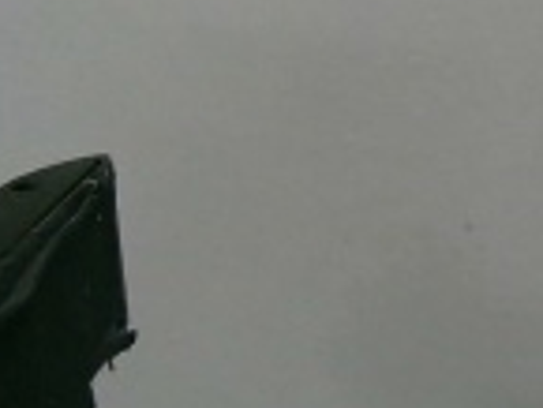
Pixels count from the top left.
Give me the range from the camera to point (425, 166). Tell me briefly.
That's 16.6 cm.
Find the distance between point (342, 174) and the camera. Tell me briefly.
16.7 cm from the camera.
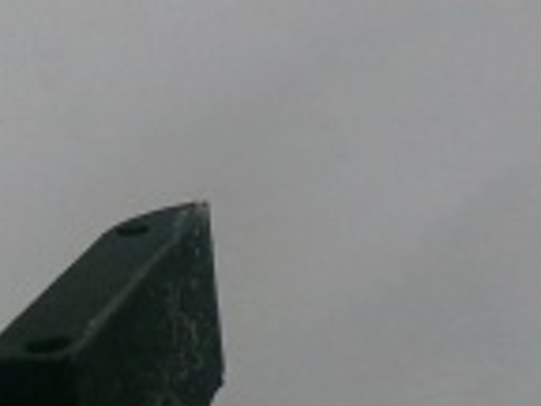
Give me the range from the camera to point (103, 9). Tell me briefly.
That's 26.7 cm.
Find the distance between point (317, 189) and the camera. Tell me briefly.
22.5 cm from the camera.
